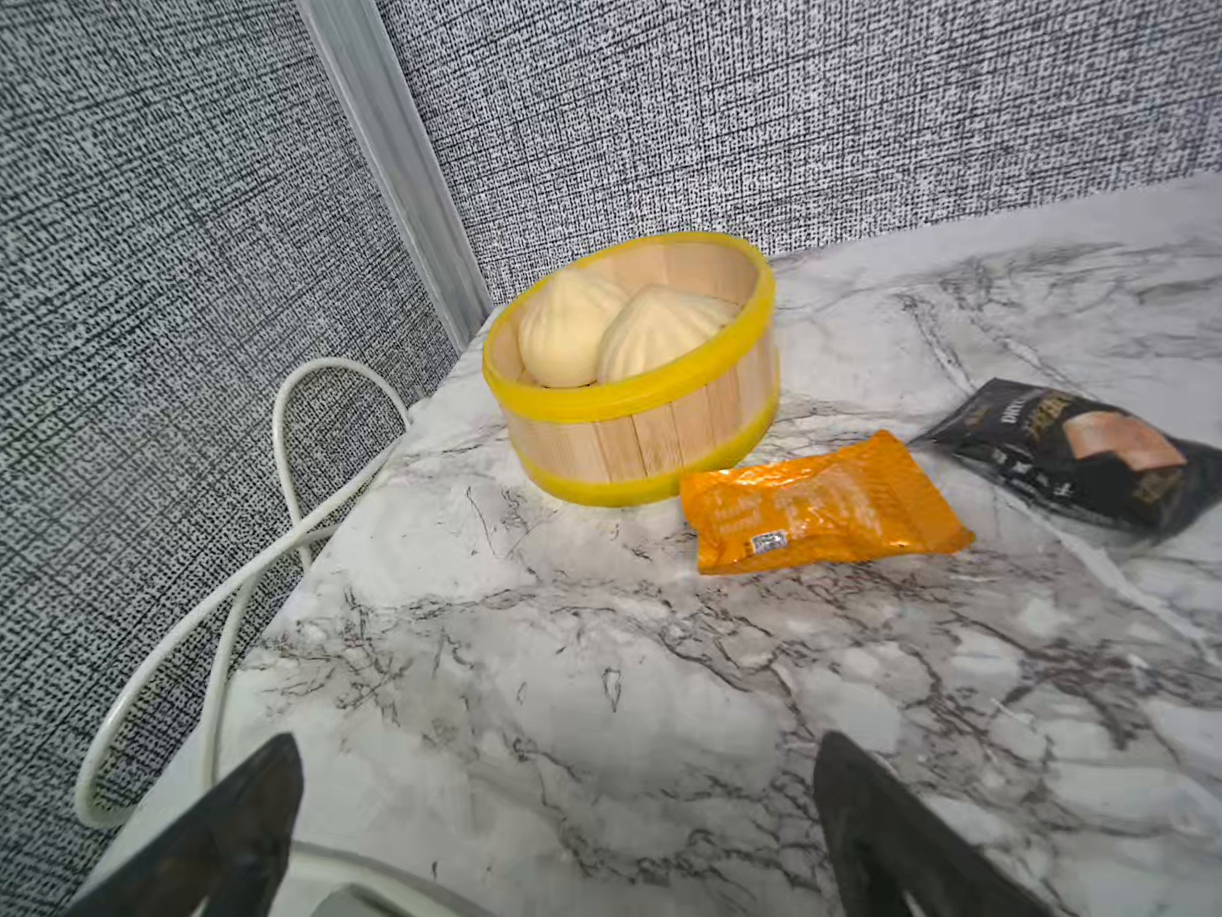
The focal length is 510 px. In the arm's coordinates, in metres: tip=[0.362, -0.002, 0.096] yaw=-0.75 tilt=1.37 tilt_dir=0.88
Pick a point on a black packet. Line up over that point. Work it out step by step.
Black packet: pixel (1082, 461)
Where the gripper would land: (630, 889)
Gap right in the image ~ 0.171 m
Gap up in the image ~ 0.092 m
Image right, in the arm's axes = (cos(yaw), sin(yaw)) = (cos(-0.75), sin(-0.75)) = (0.732, -0.682)
Image up, in the arm's axes = (-sin(yaw), cos(yaw)) = (0.682, 0.732)
Move = gap right * image right + gap up * image up = 0.171 * (0.732, -0.682) + 0.092 * (0.682, 0.732) = (0.188, -0.049) m
Goal = tip + move = (0.362, -0.002) + (0.188, -0.049) = (0.550, -0.051) m
Distance to move = sqrt(0.188**2 + (-0.049)**2) = 0.194 m
Lined up already (within 0.02 m)? 0.194 >= 0.02, so no
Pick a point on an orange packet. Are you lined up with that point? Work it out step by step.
Orange packet: pixel (819, 517)
Where the gripper would land: (630, 889)
Gap right in the image ~ 0.088 m
Gap up in the image ~ 0.095 m
Image right, in the arm's axes = (cos(yaw), sin(yaw)) = (cos(-0.75), sin(-0.75)) = (0.732, -0.682)
Image up, in the arm's axes = (-sin(yaw), cos(yaw)) = (0.682, 0.732)
Move = gap right * image right + gap up * image up = 0.088 * (0.732, -0.682) + 0.095 * (0.682, 0.732) = (0.129, 0.010) m
Goal = tip + move = (0.362, -0.002) + (0.129, 0.010) = (0.491, 0.008) m
Distance to move = sqrt(0.129**2 + 0.010**2) = 0.129 m
Lined up (within 0.02 m)? 0.129 >= 0.02, so no
